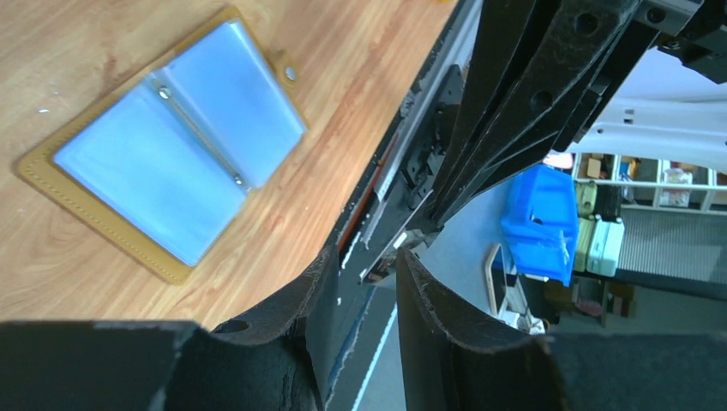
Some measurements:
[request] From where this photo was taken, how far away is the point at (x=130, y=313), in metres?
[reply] The z-distance from the camera to the point at (x=130, y=313) is 0.214 metres.
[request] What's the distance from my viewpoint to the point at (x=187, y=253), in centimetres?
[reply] The z-distance from the camera to the point at (x=187, y=253) is 22.8 centimetres.
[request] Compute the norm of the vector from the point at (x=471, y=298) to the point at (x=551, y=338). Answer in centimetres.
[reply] In the real scene, the point at (x=471, y=298) and the point at (x=551, y=338) are separated by 67.2 centimetres, point to point.
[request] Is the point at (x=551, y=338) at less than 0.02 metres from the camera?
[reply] nope
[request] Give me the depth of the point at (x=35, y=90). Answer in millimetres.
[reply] The estimated depth of the point at (x=35, y=90) from the camera is 173 millimetres.
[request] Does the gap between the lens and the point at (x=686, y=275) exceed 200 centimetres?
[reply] yep
